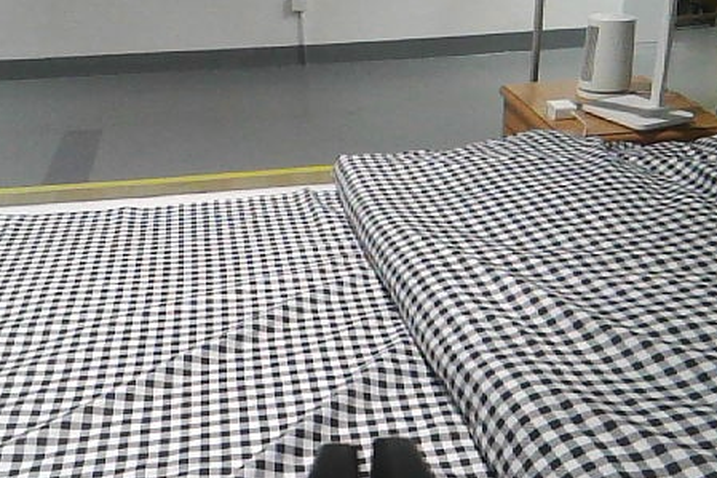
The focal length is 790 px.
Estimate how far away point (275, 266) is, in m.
1.191
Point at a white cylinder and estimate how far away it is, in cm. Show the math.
Location: (609, 55)
Edges: (603, 92), (612, 13)
Size in pixels = √((612 − 603)² + (92 − 13)²) = 80 px
Real size ≈ 18.4 cm
Distance from the camera = focal length × real size ÷ size in pixels = 790 × 18.4 ÷ 80 = 181.7 cm
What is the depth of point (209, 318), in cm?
105.2
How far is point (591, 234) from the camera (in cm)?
107.0
